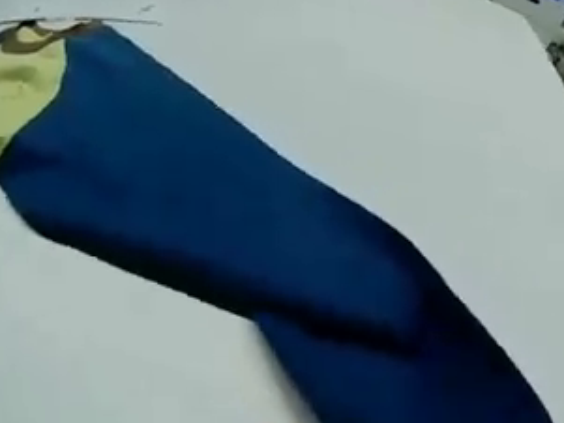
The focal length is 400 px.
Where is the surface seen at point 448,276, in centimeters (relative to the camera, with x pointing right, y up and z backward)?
(8.0, -3.0, -17.6)

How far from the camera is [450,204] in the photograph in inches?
8.32

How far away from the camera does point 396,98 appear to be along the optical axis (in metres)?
0.29

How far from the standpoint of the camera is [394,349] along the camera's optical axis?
13.9cm

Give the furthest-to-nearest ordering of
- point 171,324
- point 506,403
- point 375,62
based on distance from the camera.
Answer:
point 375,62 → point 171,324 → point 506,403

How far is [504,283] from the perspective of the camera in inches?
6.94

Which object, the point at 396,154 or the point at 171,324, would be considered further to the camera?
the point at 396,154

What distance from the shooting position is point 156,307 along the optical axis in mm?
152

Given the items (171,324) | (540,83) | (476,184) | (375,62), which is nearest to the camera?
(171,324)

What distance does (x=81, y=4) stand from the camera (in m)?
0.41

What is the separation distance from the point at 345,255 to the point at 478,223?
9.1 centimetres

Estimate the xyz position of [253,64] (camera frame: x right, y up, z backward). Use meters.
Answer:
(-0.026, 0.116, -0.298)

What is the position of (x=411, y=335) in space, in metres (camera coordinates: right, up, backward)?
(0.049, -0.048, -0.141)

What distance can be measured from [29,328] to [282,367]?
110mm

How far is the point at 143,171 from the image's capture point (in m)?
0.20

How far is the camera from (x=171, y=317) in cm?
15.0

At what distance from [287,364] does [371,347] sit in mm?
33

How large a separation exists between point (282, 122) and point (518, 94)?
0.27m

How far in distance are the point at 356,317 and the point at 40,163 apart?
19.1 cm

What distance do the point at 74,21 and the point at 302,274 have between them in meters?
0.41

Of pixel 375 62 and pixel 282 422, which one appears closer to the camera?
pixel 282 422

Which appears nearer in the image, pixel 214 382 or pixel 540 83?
pixel 214 382

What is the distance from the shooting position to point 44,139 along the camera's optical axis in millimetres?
209
